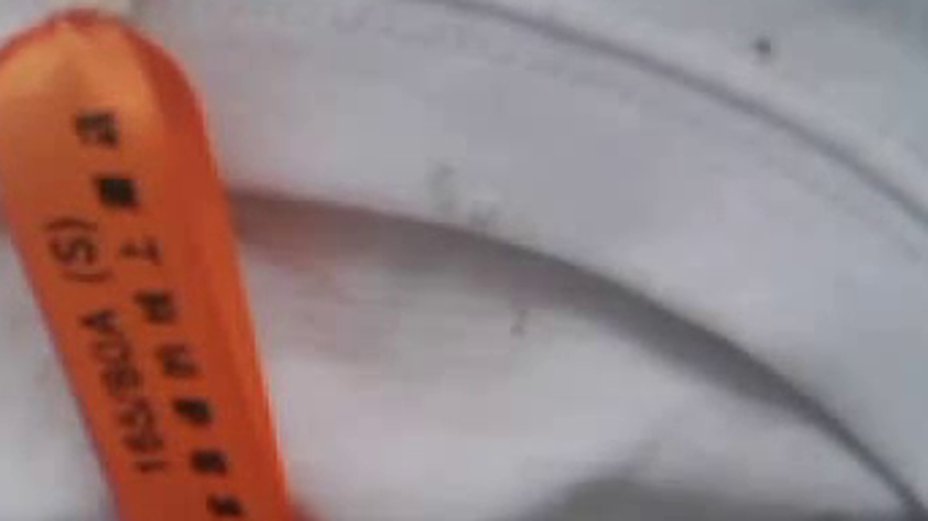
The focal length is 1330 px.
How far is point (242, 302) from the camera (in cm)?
9.8
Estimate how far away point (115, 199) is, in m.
0.087
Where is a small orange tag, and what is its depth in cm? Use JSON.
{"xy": [104, 166], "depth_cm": 8.6}
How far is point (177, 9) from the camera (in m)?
0.099
